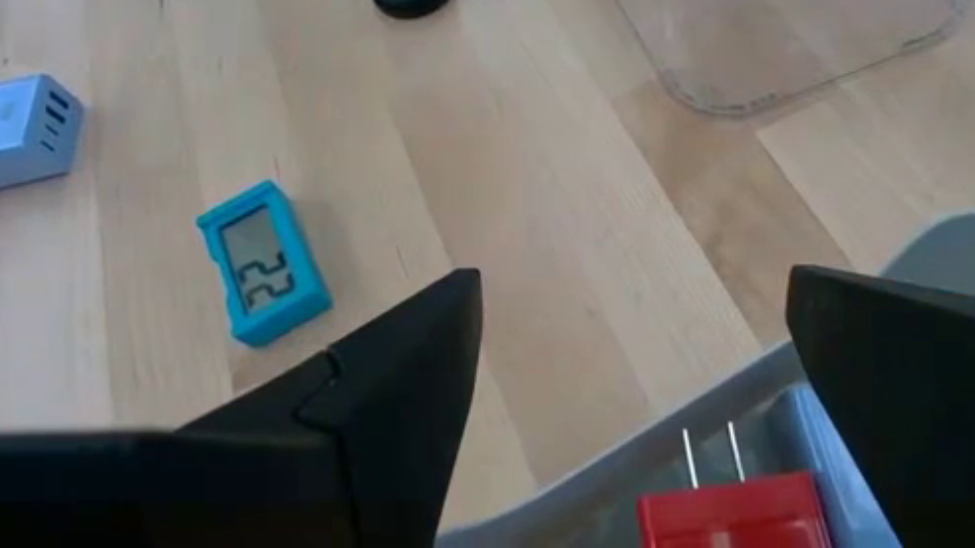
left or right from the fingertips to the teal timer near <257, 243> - left
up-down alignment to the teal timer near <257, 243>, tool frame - down 0.060 meters
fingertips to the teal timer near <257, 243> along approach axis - 0.146 meters
